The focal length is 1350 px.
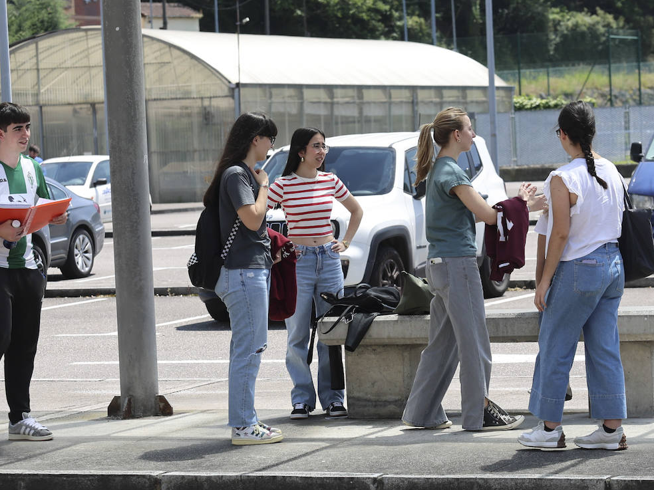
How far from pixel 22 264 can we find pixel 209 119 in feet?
112

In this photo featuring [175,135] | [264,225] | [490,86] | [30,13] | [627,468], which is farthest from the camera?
[30,13]

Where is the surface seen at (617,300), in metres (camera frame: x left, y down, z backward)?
(-1.50, 0.29, -6.99)

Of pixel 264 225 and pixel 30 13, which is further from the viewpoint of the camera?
pixel 30 13

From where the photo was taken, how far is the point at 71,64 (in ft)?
145

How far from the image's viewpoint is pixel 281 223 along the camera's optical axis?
13.0 metres

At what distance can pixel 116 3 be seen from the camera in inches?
342

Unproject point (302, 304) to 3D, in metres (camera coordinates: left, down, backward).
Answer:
(0.16, 0.38, -8.57)

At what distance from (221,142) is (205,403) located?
109 ft

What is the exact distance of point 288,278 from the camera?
8060mm

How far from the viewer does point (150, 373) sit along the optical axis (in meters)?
8.77

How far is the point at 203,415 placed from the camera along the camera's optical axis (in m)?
8.84

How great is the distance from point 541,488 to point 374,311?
7.48ft

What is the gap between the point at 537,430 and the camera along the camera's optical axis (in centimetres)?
705

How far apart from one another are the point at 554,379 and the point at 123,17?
3.69 metres

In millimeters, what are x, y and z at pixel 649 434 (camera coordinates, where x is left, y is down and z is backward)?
(-1747, 1029, -7325)

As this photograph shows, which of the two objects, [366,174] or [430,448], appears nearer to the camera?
[430,448]

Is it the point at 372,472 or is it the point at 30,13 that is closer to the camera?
the point at 372,472

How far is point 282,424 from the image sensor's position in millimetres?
8338

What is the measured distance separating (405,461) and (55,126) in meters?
39.7

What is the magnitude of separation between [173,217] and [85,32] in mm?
9395

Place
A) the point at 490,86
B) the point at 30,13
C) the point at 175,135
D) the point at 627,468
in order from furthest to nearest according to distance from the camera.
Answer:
the point at 30,13
the point at 175,135
the point at 490,86
the point at 627,468

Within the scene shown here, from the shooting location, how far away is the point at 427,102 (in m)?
48.3
